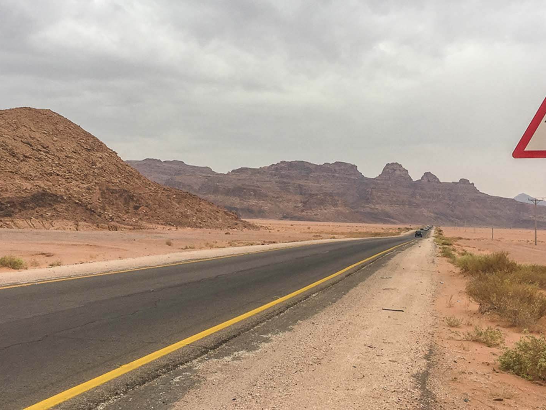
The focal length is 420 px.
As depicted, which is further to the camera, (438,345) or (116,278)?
(116,278)

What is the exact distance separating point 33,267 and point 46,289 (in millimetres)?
6484

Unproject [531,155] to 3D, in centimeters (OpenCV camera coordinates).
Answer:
(260, -49, 420)

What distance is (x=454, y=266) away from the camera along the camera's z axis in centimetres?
1977

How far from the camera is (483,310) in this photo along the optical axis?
342 inches

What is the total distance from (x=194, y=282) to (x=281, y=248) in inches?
701

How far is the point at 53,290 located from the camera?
31.0ft

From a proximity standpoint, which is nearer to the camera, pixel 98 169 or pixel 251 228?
pixel 98 169

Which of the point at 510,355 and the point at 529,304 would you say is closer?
the point at 510,355

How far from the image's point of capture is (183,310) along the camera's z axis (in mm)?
7809

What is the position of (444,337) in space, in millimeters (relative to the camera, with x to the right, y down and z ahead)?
(2715, 2103, 6634)

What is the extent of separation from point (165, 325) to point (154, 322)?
28 cm

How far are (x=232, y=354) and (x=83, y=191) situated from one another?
49.6m

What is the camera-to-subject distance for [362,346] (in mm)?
5957

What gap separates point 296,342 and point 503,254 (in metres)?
12.4

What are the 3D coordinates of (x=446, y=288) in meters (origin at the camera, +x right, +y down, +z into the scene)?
(5.20, 2.51, 12.52)

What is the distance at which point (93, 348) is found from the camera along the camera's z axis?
5407 millimetres

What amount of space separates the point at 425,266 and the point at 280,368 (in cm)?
1578

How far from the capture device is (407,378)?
4673mm

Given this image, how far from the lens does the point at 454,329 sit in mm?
7234

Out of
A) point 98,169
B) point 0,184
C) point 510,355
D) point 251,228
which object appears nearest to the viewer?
point 510,355

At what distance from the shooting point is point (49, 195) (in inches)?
1749

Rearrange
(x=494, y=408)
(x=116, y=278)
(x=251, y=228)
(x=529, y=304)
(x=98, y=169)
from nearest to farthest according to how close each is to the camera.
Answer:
(x=494, y=408), (x=529, y=304), (x=116, y=278), (x=98, y=169), (x=251, y=228)
